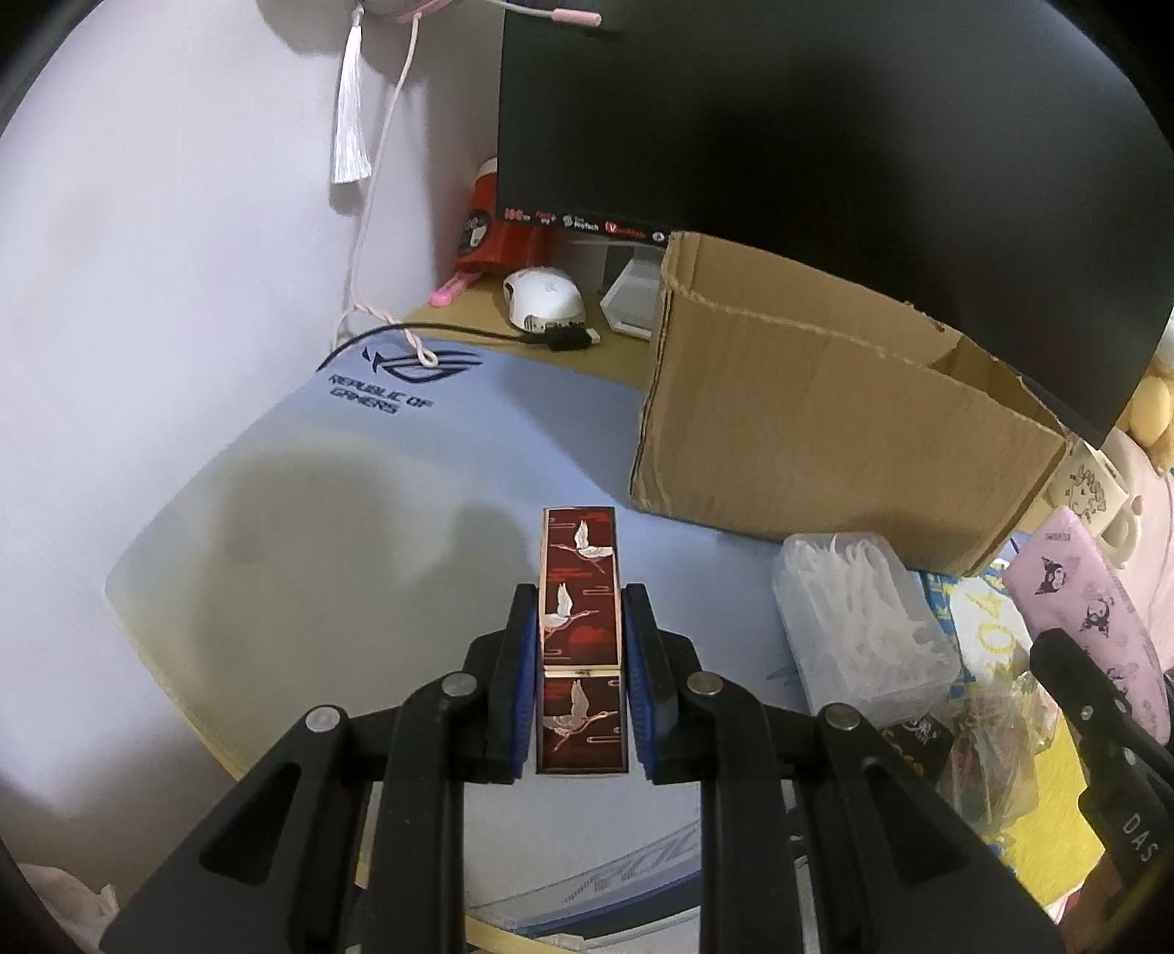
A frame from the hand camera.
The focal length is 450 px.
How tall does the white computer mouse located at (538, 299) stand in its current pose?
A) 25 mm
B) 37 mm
B
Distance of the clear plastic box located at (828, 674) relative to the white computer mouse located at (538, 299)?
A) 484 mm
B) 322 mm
B
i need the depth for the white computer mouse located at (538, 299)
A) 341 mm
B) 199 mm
A
